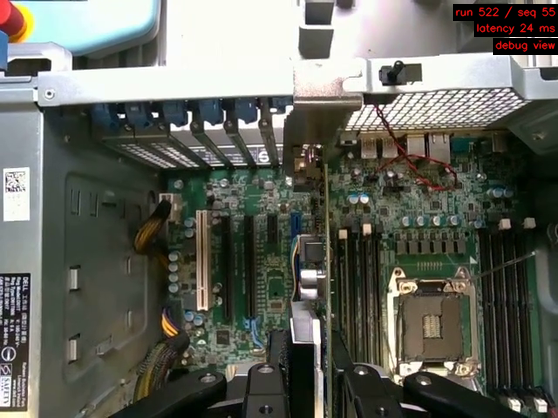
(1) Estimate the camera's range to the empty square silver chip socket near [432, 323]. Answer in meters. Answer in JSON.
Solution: {"estimate_m": 0.295}
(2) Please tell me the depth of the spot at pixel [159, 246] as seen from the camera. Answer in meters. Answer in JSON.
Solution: {"estimate_m": 0.299}
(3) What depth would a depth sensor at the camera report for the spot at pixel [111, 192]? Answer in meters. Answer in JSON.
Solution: {"estimate_m": 0.231}
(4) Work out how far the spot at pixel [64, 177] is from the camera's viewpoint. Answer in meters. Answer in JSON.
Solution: {"estimate_m": 0.183}
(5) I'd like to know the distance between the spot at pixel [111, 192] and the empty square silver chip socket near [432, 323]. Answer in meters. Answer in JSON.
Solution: {"estimate_m": 0.277}
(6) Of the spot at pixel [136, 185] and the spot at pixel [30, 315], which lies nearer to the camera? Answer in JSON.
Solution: {"estimate": "spot at pixel [30, 315]"}
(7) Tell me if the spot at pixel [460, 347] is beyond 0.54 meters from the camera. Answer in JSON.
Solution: {"estimate": false}
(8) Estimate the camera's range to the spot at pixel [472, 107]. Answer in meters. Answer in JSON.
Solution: {"estimate_m": 0.225}
